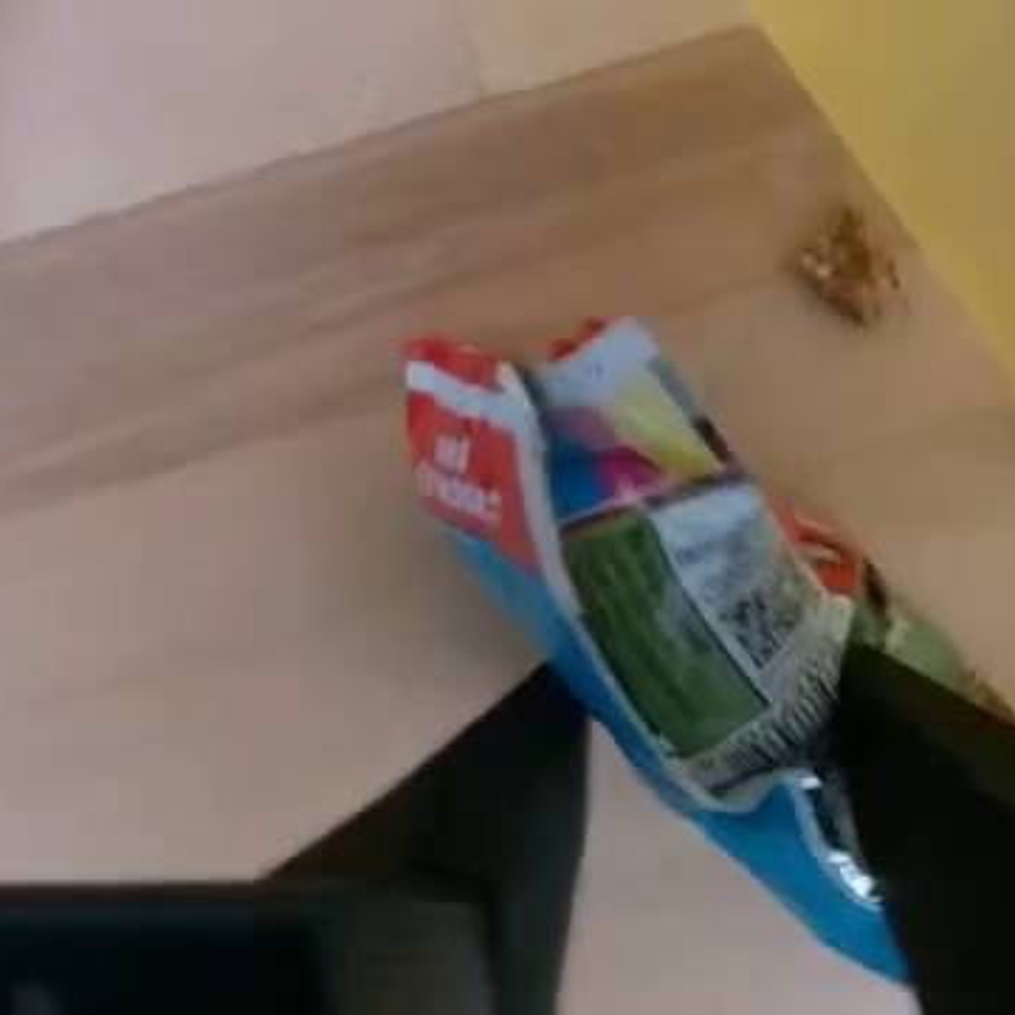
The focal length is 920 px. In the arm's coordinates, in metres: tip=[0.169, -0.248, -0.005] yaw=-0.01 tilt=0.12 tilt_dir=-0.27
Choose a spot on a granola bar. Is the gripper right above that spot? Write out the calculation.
Granola bar: at (658, 576)
Where the gripper would land: (707, 676)
Offset right in the image ≈ -0.009 m
Offset up in the image ≈ 0.022 m
Image right, in the arm's axes = (cos(yaw), sin(yaw)) = (cos(-0.01), sin(-0.01)) = (1.000, -0.010)
Image up, in the arm's axes = (-sin(yaw), cos(yaw)) = (0.010, 1.000)
Move = offset right × image right + offset up × image up = -0.009 × (1.000, -0.010) + 0.022 × (0.010, 1.000) = (-0.009, 0.022) m
New position = tip + move = (0.169, -0.248) + (-0.009, 0.022) = (0.160, -0.226) m
Distance to move = √((-0.009)² + 0.022²) = 0.024 m
Lined up (within 0.02 m)? 0.024 ≥ 0.02, so no
